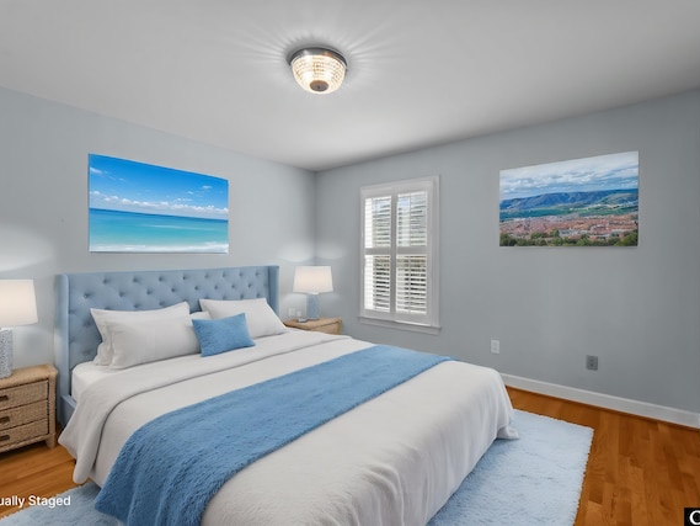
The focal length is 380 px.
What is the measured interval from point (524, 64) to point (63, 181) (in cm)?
348

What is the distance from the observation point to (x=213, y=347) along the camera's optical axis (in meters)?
2.94

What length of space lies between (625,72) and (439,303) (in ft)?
8.22

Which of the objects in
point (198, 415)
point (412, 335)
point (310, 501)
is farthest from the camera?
point (412, 335)

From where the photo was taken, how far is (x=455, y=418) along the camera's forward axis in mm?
1944

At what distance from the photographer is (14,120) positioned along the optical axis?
9.00 feet

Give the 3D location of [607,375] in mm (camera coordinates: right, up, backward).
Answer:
(2166, -943, -3147)

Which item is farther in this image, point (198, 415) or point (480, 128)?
point (480, 128)

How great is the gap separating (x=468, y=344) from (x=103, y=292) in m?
3.42

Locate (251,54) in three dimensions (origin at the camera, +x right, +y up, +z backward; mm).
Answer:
(-591, 1250, -2259)

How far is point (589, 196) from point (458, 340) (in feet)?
6.02

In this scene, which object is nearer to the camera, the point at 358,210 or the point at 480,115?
the point at 480,115

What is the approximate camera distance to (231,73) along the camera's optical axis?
2479 millimetres

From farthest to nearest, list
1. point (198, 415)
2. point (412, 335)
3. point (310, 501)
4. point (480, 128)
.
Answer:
point (412, 335) → point (480, 128) → point (198, 415) → point (310, 501)

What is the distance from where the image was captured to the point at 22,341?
9.18 feet

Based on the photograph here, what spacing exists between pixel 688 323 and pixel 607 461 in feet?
4.20

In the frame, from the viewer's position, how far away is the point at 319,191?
17.1ft

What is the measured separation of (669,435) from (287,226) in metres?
4.15

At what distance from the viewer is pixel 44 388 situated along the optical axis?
2.60 meters

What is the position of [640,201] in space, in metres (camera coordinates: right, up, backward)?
(2.31, 0.49, -2.97)

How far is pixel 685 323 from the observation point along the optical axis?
111 inches

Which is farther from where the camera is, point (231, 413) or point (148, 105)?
point (148, 105)

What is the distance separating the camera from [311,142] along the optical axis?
12.8 ft
